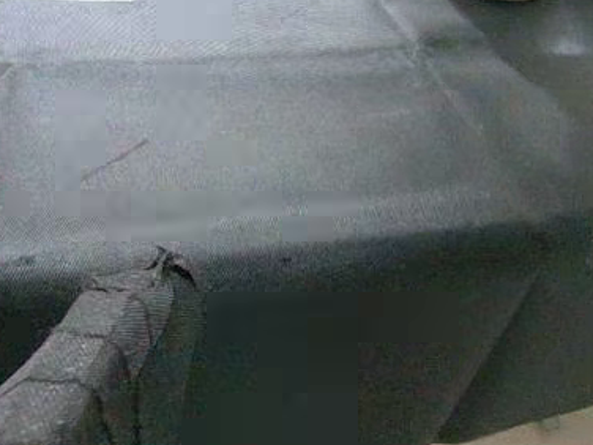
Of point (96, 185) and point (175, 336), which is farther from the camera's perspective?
point (96, 185)

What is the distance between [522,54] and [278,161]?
0.106 meters

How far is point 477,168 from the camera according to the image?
0.177 m

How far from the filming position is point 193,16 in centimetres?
20.3

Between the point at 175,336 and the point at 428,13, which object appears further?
the point at 428,13

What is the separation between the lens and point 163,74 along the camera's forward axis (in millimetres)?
183

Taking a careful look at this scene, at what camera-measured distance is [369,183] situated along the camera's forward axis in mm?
168

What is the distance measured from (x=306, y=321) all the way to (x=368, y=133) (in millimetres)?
56

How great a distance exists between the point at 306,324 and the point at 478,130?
78 mm

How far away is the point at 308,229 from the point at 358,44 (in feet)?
0.262

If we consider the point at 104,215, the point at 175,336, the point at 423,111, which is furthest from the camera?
the point at 423,111

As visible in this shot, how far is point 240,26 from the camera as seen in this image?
204 mm

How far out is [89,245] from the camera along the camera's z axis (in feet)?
0.471

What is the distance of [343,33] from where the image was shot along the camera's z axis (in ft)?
0.687

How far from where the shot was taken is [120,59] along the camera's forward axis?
0.184 m

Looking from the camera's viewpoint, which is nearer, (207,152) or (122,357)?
(122,357)

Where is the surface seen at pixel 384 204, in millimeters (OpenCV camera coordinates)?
(22, -5, 164)

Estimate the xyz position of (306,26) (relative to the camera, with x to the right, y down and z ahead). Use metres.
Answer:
(0.003, -0.064, 0.209)

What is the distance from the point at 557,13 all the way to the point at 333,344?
0.159 meters

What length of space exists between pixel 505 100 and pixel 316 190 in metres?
0.078

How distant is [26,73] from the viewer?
0.175 metres

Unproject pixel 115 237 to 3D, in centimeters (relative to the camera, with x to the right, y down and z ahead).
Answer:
(-3.9, 0.3, 14.6)

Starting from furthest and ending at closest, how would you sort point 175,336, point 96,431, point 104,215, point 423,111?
point 423,111, point 104,215, point 175,336, point 96,431
